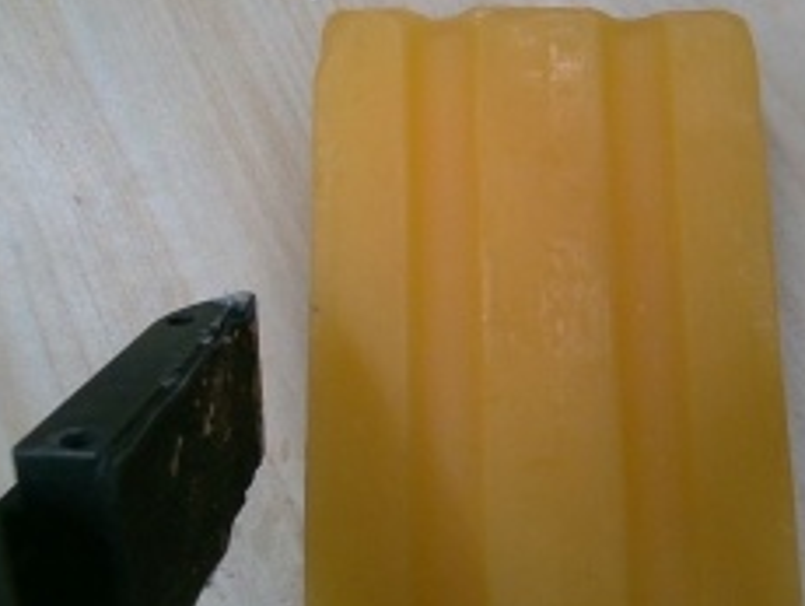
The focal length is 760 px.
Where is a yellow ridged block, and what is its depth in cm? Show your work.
Position in the image: (551, 541)
Endpoints: (313, 355), (778, 355)
Size in the image = 778 - 313 = 465 px
Real size ≈ 7.0 cm
Depth = focal length · real size / size in the image = 760 · 7.0 / 465 = 11.4 cm
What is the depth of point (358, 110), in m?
0.119
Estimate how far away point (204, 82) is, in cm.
14.9
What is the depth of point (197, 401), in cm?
7.7
